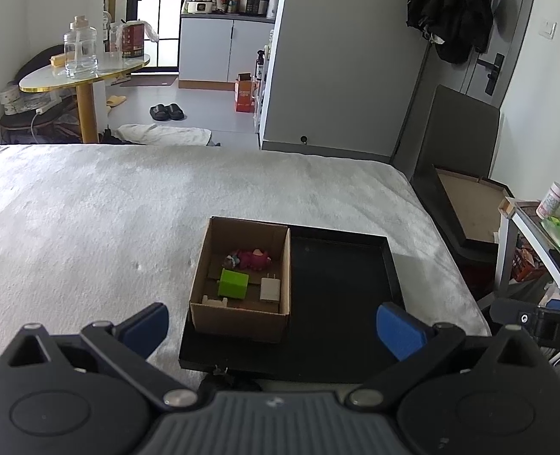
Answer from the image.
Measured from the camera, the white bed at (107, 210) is 728 mm away.
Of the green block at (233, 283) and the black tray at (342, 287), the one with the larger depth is the black tray.
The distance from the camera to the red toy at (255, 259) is 623 mm.
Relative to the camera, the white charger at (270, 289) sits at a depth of 591 mm.
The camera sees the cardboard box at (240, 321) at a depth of 481 mm.
